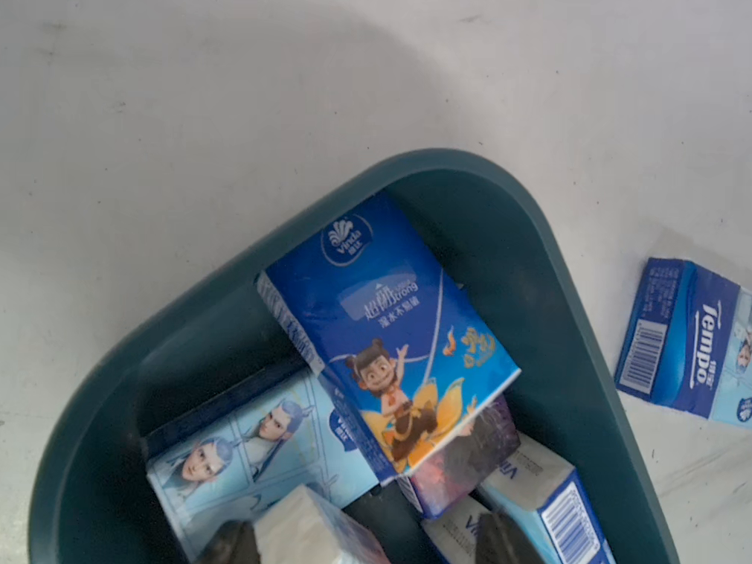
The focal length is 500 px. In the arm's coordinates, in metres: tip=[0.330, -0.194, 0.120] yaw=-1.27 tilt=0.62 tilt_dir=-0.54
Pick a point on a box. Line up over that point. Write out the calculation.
Box: at (385, 327)
Spot straight below the gripper: (241, 400)
Offset right in the picture ≈ 0.035 m
Offset up in the picture ≈ 0.026 m
Picture right, in the arm's axes = (cos(yaw), sin(yaw)) = (cos(-1.27), sin(-1.27)) = (0.296, -0.955)
Picture up, in the arm's axes = (-sin(yaw), cos(yaw)) = (0.955, 0.296)
Move = offset right × picture right + offset up × picture up = 0.035 × (0.296, -0.955) + 0.026 × (0.955, 0.296) = (0.035, -0.026) m
Target = tip + move = (0.330, -0.194) + (0.035, -0.026) = (0.365, -0.220) m
Length of the move = √(0.035² + (-0.026)²) = 0.044 m
Lined up before moving (within 0.02 m)? 0.044 ≥ 0.02, so no
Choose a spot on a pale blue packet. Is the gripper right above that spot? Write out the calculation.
Pale blue packet: at (266, 439)
Spot straight below the gripper: (241, 400)
Offset right in the picture ≈ 0.006 m
Offset up in the picture ≈ -0.011 m
Picture right, in the arm's axes = (cos(yaw), sin(yaw)) = (cos(-1.27), sin(-1.27)) = (0.296, -0.955)
Picture up, in the arm's axes = (-sin(yaw), cos(yaw)) = (0.955, 0.296)
Move = offset right × picture right + offset up × picture up = 0.006 × (0.296, -0.955) + (-0.011) × (0.955, 0.296) = (-0.009, -0.009) m
Target = tip + move = (0.330, -0.194) + (-0.009, -0.009) = (0.321, -0.203) m
Length of the move = √((-0.009)² + (-0.009)²) = 0.013 m
Lined up (within 0.02 m)? 0.013 < 0.02, so yes
